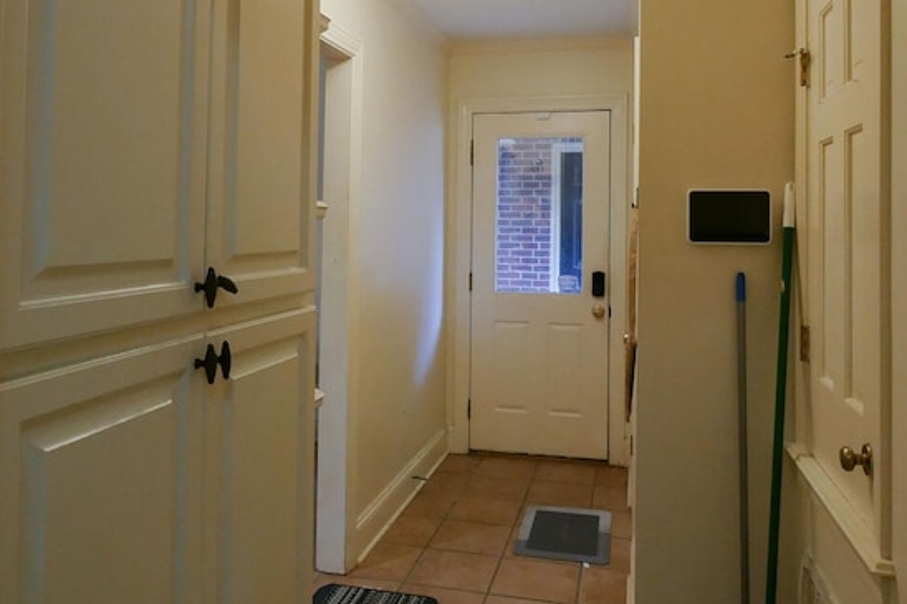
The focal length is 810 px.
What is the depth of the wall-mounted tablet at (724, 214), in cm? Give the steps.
Edges: (687, 217), (771, 217)
True size ~ 23.9 cm
Size in the image = 771 - 687 = 84 px
Distance = focal length * true size / size in the image = 810 * 23.9 / 84 = 230.5 cm
